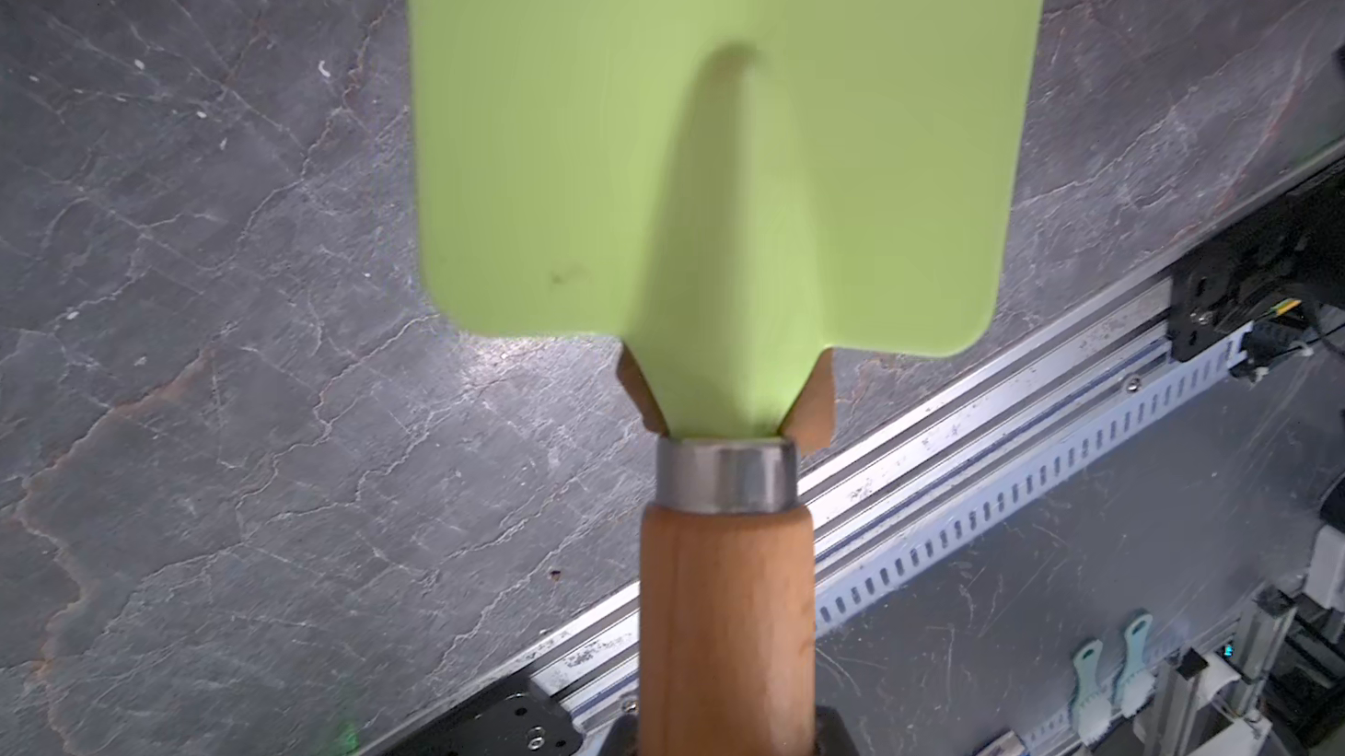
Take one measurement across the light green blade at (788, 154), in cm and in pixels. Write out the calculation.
True span ≈ 7.1 cm
Edges: (416, 154), (1014, 154)
Apparent span = 1014 - 416 = 598 px
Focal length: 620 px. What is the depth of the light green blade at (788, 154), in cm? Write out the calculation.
Distance from the camera = focal length * true span / apparent span = 620 * 7.1 / 598 = 7.4 cm
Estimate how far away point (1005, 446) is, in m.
0.364
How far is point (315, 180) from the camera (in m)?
0.181
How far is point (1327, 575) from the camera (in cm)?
64.7
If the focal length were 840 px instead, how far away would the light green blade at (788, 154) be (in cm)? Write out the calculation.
Distance from the camera = focal length * true span / apparent span = 840 * 7.1 / 598 = 10.0 cm
